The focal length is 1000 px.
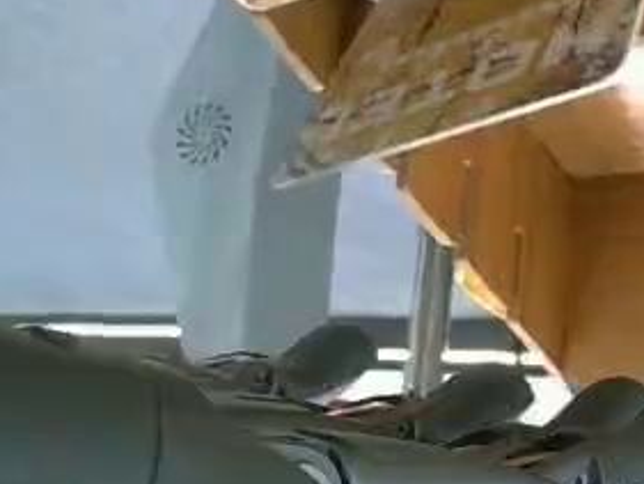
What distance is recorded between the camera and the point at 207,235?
1.34 m

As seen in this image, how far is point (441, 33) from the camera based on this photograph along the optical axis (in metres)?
0.14

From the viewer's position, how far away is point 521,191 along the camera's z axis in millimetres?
248

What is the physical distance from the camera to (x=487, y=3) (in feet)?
0.45

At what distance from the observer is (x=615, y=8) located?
0.11 m

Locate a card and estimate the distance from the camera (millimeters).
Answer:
(487,37), 129 millimeters

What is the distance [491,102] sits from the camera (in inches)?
4.58
